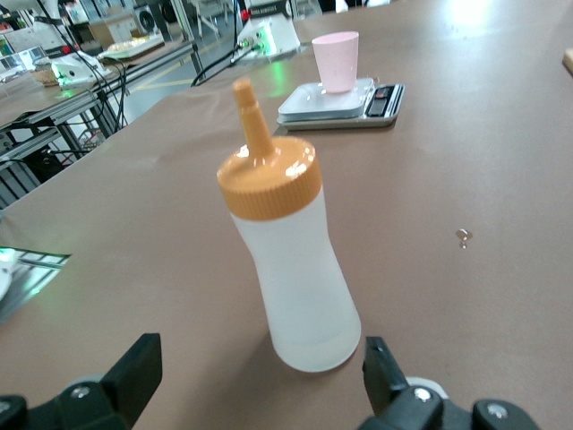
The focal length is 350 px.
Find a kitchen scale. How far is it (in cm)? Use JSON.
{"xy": [369, 107], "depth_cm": 56.2}
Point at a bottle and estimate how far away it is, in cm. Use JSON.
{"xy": [271, 179], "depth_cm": 16.1}
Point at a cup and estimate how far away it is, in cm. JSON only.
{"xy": [335, 48], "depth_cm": 53.9}
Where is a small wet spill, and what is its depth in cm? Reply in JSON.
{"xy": [464, 235], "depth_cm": 32.7}
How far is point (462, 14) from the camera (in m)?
1.04
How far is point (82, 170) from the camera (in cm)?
65.9
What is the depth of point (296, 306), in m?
0.21
